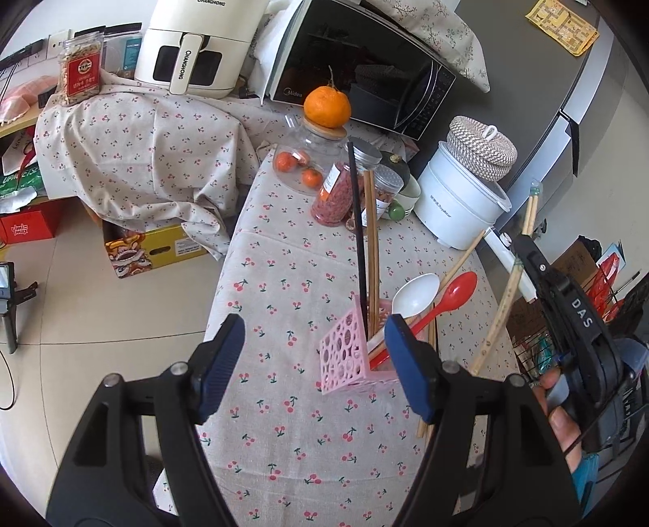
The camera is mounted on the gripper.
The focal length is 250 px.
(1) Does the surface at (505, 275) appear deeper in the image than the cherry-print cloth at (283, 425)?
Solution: Yes.
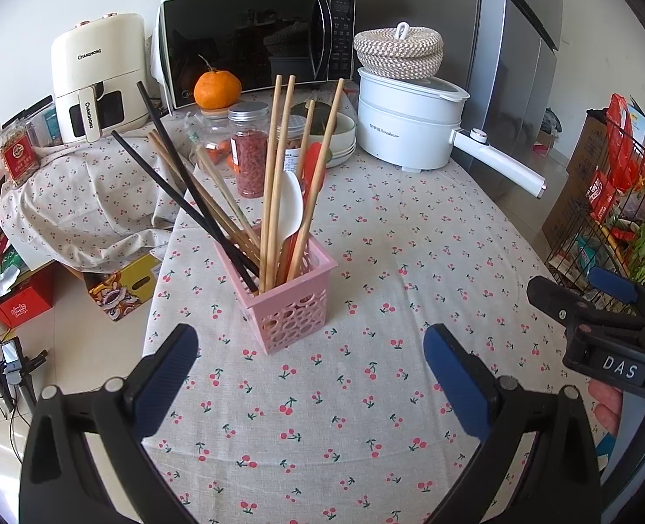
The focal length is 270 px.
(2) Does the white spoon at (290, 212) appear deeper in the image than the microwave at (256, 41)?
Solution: No.
